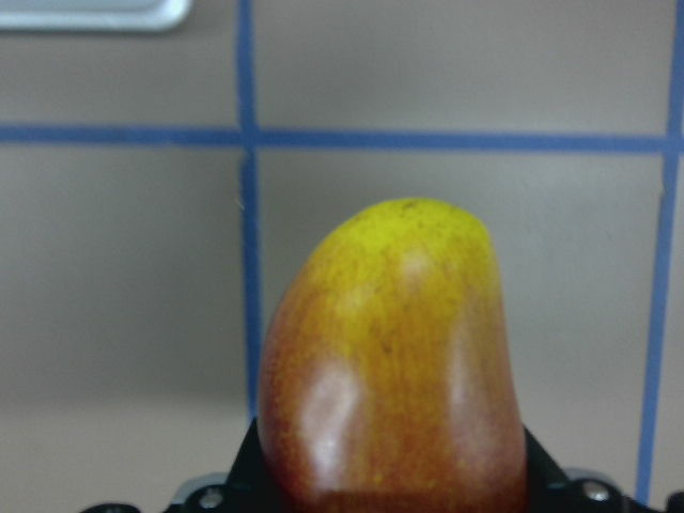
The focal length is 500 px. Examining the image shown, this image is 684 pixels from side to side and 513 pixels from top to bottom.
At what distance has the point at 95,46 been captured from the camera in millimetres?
256

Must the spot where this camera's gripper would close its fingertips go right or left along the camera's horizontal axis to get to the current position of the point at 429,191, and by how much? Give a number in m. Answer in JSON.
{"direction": "right", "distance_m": 0.036}

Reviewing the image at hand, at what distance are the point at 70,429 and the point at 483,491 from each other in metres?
0.262

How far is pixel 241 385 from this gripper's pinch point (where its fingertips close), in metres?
0.151

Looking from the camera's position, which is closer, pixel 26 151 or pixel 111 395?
pixel 26 151

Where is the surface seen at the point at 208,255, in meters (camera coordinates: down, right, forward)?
(-0.001, -0.077, 0.279)

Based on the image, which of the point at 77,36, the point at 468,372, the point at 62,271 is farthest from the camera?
the point at 62,271

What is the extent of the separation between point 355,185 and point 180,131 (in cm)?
9.9

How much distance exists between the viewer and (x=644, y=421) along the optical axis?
1.017ft

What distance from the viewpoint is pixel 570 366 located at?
303mm

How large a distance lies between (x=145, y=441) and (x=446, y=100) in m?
0.263

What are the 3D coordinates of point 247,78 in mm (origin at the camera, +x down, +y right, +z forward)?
(-96, -52, 265)

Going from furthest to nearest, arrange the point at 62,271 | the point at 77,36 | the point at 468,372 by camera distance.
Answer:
1. the point at 62,271
2. the point at 77,36
3. the point at 468,372

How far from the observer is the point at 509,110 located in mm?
280

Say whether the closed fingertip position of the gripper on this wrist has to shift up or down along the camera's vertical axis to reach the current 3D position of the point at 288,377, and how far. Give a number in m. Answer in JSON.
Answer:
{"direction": "up", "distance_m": 0.027}

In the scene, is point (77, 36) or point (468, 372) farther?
point (77, 36)

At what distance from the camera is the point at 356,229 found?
0.139 metres

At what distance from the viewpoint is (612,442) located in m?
0.311

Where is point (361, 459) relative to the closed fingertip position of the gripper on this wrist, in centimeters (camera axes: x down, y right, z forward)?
(-1.1, -0.9, -4.6)

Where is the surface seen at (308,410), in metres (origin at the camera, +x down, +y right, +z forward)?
(0.037, -0.009, 0.120)

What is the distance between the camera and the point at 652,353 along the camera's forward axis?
0.305 metres

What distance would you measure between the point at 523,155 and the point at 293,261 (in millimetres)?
145

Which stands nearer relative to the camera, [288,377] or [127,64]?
[288,377]

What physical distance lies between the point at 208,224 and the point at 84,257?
0.071 metres

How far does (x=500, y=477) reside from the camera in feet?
0.391

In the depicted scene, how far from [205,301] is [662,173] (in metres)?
0.276

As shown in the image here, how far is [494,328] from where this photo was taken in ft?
0.479
